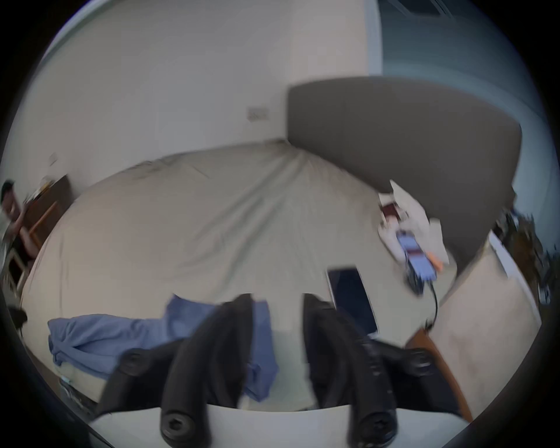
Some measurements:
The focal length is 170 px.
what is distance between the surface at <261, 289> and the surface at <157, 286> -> Around 23.0 centimeters, point to point.
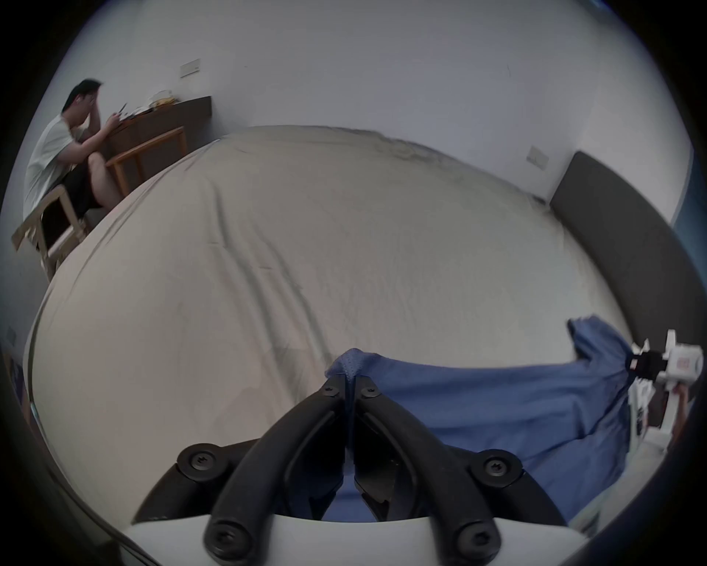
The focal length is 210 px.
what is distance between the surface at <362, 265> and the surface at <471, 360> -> Around 19.4 centimeters, point to point.
